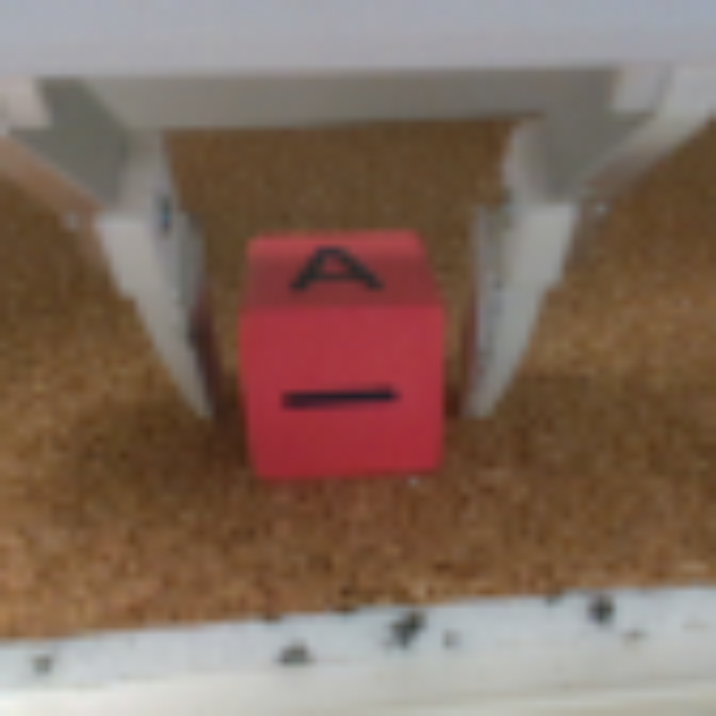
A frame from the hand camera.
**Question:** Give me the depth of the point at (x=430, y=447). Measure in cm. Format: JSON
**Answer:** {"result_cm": 16.3}

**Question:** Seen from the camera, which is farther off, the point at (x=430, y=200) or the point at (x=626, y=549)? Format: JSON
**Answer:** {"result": "point at (x=430, y=200)"}

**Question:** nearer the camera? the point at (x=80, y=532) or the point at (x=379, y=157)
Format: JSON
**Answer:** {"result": "point at (x=80, y=532)"}

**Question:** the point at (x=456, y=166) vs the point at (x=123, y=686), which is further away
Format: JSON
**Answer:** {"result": "point at (x=456, y=166)"}

